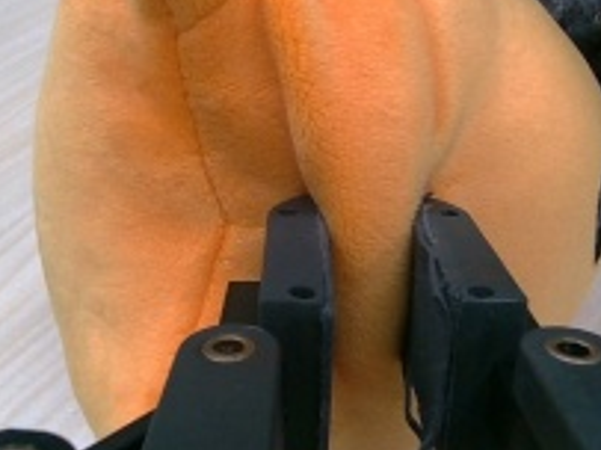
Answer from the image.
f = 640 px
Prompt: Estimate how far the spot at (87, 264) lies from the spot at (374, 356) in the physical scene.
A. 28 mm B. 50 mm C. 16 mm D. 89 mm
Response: B

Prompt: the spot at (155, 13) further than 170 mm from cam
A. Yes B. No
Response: B

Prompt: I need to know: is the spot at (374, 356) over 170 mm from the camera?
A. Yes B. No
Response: B

